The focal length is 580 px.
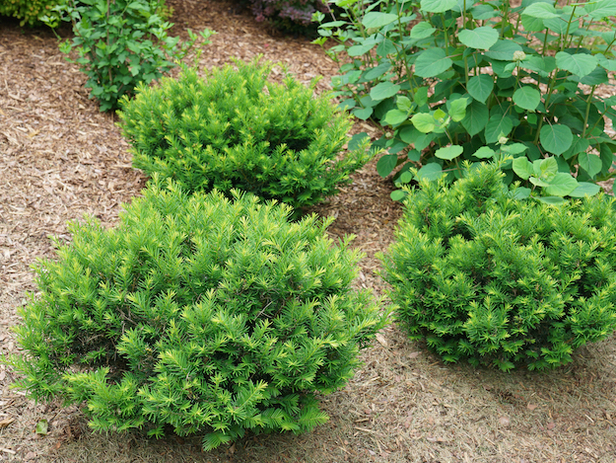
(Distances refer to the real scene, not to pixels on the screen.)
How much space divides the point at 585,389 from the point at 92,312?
2309 millimetres

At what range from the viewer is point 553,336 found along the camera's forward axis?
8.57 feet

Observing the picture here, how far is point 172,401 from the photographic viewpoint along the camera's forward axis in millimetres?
1894

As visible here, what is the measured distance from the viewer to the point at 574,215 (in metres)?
2.75

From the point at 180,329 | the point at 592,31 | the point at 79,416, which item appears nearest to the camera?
the point at 180,329

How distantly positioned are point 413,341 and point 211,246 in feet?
4.35

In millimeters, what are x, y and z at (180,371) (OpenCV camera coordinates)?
(-429, 472, 1937)

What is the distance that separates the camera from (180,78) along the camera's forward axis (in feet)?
12.4

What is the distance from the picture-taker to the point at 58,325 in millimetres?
2091

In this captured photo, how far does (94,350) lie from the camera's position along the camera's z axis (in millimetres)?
2159

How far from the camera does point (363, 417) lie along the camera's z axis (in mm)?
2600

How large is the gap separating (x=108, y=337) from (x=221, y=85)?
1.95 meters

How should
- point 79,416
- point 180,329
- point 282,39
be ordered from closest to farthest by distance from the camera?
point 180,329, point 79,416, point 282,39

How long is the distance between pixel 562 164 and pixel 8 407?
10.1ft

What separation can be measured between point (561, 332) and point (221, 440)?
5.13 ft

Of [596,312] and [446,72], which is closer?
[596,312]

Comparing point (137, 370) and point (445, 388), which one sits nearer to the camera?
point (137, 370)

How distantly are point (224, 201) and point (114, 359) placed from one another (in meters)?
0.80

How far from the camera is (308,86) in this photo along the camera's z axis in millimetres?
4907

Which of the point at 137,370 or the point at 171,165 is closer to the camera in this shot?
the point at 137,370

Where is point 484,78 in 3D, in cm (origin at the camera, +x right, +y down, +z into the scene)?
(98, -85, 323)

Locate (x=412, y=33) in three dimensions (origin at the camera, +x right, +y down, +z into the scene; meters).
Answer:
(0.58, -1.09, 3.20)

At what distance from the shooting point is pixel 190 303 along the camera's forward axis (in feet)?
6.94
